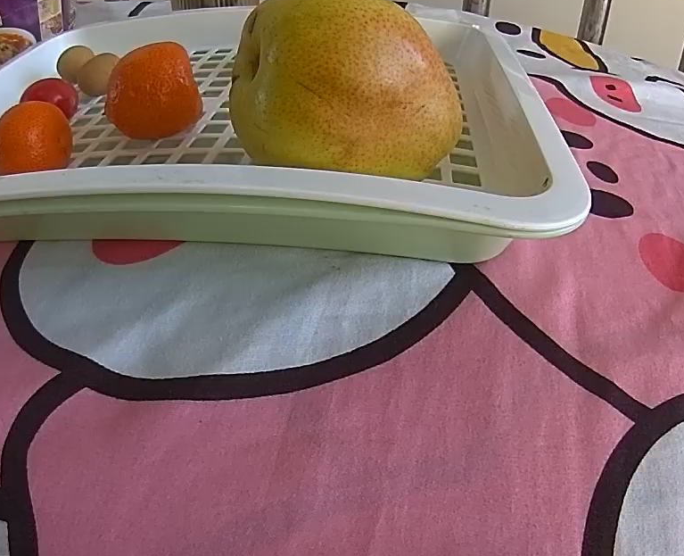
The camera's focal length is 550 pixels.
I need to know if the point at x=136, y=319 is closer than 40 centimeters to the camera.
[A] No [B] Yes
[B]
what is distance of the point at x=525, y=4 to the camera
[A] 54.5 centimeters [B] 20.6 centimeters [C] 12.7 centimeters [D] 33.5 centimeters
[A]
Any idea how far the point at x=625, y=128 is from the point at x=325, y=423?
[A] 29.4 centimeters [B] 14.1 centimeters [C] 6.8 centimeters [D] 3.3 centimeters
[A]
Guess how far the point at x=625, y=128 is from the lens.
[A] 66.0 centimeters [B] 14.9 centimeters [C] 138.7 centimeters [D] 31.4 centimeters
[D]
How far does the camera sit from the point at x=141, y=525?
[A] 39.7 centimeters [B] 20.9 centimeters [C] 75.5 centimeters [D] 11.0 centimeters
[D]
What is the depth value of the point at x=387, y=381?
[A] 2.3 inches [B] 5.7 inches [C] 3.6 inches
[B]
